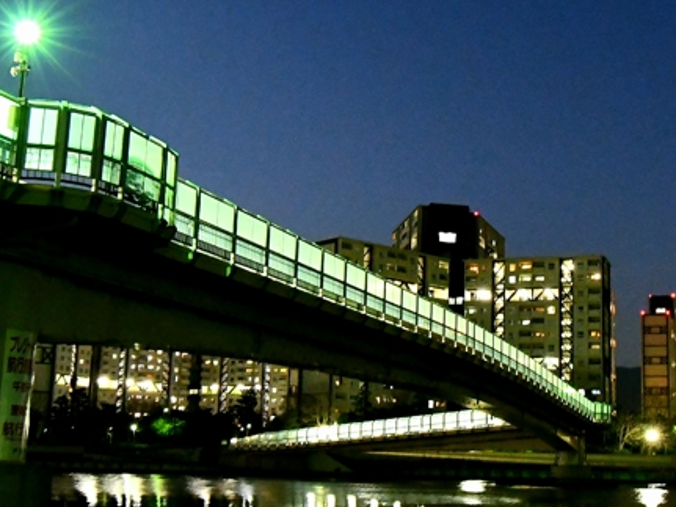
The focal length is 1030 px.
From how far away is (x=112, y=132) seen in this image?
2850 cm

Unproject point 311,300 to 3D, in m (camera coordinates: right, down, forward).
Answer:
(-0.97, 1.85, 40.46)

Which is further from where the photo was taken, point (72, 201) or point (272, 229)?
point (272, 229)

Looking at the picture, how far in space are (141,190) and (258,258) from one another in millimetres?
8479

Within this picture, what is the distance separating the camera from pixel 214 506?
5210cm

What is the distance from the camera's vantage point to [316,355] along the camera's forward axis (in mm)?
44902

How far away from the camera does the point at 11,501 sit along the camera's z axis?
26.8 metres

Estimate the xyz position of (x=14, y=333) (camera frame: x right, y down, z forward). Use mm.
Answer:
(-8291, 2090, 27929)

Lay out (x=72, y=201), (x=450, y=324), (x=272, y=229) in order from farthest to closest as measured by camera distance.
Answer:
(x=450, y=324) → (x=272, y=229) → (x=72, y=201)

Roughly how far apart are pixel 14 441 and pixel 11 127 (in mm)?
7980

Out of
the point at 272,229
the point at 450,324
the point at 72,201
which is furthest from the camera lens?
the point at 450,324

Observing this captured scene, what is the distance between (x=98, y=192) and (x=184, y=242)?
603 centimetres

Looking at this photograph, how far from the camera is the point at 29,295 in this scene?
94.1 feet

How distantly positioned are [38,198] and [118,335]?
290 inches

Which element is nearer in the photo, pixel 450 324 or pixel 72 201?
pixel 72 201

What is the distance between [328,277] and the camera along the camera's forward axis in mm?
42248

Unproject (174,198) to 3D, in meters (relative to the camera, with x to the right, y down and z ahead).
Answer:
(-4.83, -1.64, 31.81)

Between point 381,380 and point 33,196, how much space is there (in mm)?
28928

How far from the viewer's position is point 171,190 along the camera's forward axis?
104 ft

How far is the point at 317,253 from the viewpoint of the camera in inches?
1641

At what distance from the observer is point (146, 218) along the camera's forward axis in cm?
2878

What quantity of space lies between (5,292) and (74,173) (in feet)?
11.9
